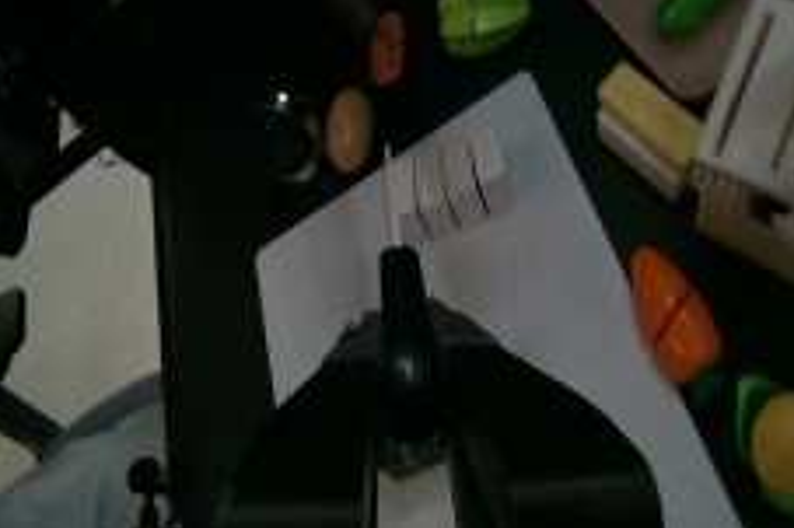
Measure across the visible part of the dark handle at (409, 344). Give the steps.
Real size ≈ 1.2 cm
Endpoints: (383, 344), (438, 344)
Size in pixels = 438 − 383 = 55 px
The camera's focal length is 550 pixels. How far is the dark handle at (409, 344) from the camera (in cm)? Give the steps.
Depth = focal length × real size ÷ size in pixels = 550 × 1.2 ÷ 55 = 12.0 cm
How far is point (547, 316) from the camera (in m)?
0.388
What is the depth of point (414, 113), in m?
0.498
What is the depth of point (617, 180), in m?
0.402
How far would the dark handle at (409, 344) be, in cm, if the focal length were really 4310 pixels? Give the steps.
Depth = focal length × real size ÷ size in pixels = 4310 × 1.2 ÷ 55 = 94.0 cm
